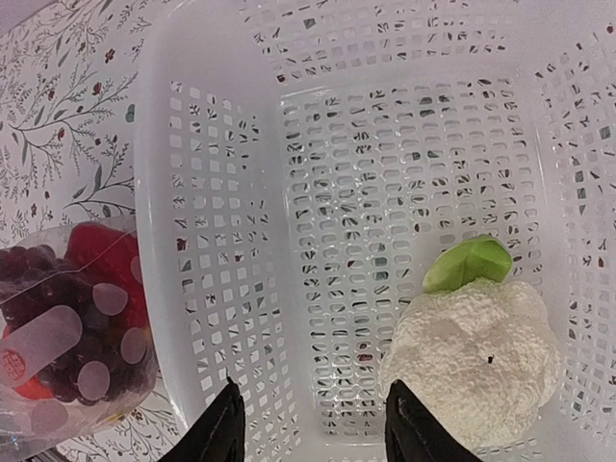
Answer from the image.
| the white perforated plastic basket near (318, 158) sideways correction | 6 millimetres to the right |
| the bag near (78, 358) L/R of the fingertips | left |
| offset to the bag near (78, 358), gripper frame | 143 millimetres to the left, 51 millimetres down, 46 millimetres forward |
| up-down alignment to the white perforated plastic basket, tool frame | 35 millimetres up |
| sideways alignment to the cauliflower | 79 millimetres to the right |
